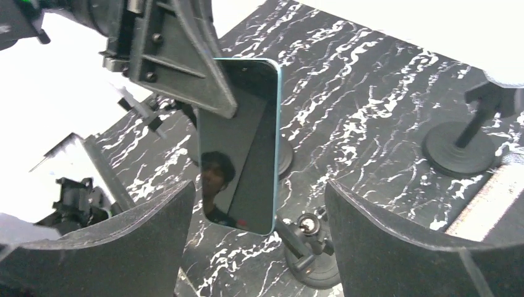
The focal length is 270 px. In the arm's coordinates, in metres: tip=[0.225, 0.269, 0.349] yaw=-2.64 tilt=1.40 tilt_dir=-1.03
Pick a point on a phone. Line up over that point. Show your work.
Phone: at (237, 139)
Going straight down, the gripper lands at: (310, 266)
Offset right in the image: about -0.023 m
Offset up in the image: about 0.050 m
Image right, in the arm's axes = (cos(yaw), sin(yaw)) = (cos(-2.64), sin(-2.64)) = (-0.877, -0.481)
Image up, in the arm's axes = (-sin(yaw), cos(yaw)) = (0.481, -0.877)
Move = offset right * image right + offset up * image up = -0.023 * (-0.877, -0.481) + 0.050 * (0.481, -0.877) = (0.044, -0.033) m
Target = tip + move = (0.225, 0.269) + (0.044, -0.033) = (0.269, 0.236) m
Length of the move = sqrt(0.044^2 + (-0.033)^2) = 0.055 m
Lined up already (within 0.02 m)? 0.055 >= 0.02, so no
